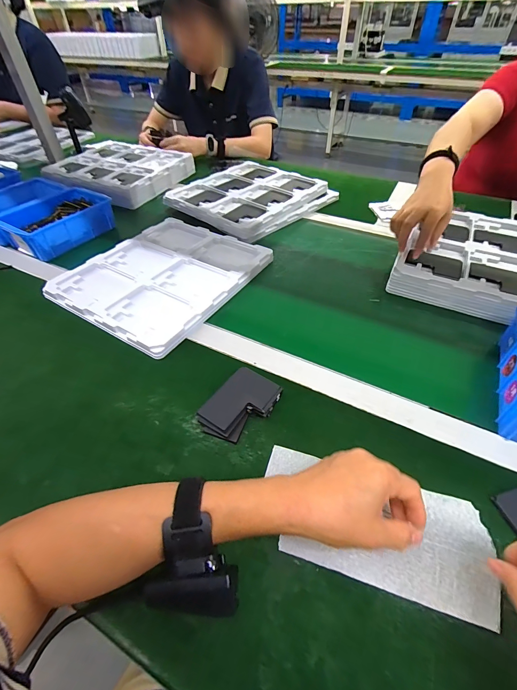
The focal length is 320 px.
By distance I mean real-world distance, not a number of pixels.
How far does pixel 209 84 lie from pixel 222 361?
1.045 m

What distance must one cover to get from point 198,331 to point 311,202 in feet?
1.539

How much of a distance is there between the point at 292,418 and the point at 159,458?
0.522 feet

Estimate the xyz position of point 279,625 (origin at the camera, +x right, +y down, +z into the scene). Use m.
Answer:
(0.017, 0.229, 0.261)

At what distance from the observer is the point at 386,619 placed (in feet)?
0.857

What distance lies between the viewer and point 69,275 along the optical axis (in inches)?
22.23

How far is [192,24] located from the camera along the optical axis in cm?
89.2

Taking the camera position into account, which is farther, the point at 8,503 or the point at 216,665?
the point at 8,503

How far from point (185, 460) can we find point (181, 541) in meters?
0.128

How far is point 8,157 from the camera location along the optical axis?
95.5cm

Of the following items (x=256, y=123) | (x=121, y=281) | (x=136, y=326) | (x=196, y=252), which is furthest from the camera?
(x=256, y=123)

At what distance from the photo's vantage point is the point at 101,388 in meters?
0.423

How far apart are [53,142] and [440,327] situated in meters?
1.136

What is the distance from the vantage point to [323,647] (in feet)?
0.824

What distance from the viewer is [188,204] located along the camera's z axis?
73.6cm

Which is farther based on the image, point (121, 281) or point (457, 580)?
point (121, 281)

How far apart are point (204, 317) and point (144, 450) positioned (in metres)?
0.219

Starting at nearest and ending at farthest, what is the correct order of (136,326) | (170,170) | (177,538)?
(177,538), (136,326), (170,170)

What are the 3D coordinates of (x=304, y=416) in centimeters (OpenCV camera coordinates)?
(5.6, 8.7, 39.0)

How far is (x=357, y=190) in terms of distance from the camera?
0.824 m

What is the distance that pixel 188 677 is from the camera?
0.790ft

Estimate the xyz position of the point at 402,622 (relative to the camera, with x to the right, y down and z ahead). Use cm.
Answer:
(11.8, 22.7, 26.1)

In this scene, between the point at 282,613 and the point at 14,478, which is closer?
the point at 282,613
